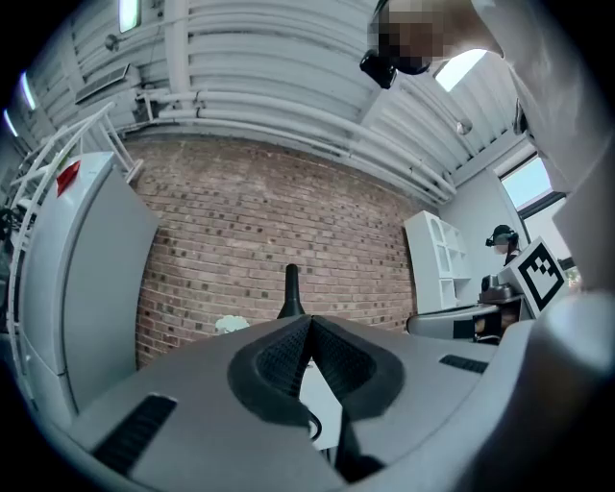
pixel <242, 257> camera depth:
85.3 centimeters
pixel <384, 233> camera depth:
131.8 centimeters
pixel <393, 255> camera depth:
126.7 centimeters
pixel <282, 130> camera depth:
111.8 centimeters
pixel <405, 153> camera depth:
123.4 centimeters
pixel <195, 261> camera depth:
74.7 centimeters
